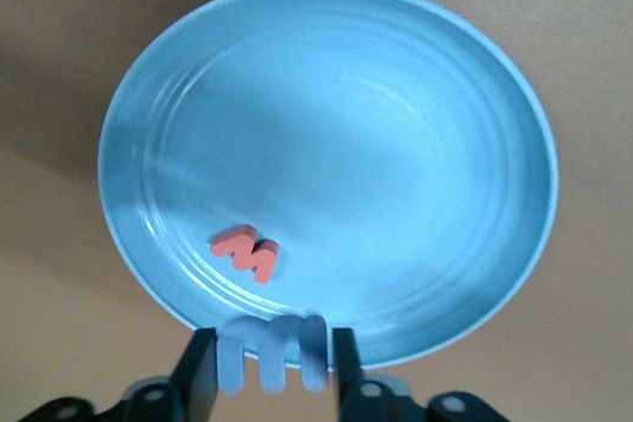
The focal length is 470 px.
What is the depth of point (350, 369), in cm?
12.8
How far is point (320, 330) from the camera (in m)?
0.151
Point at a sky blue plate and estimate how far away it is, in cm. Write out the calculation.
Position in the image: (335, 114)
Edge pixels: (107, 115), (554, 215)
Apparent size = √((554 − 107)² + (215 − 115)²) = 458 px
Real size ≈ 19.0 cm
Distance = focal length × real size / apparent size = 470 × 19.0 / 458 = 19.5 cm
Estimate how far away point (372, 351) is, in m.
0.248
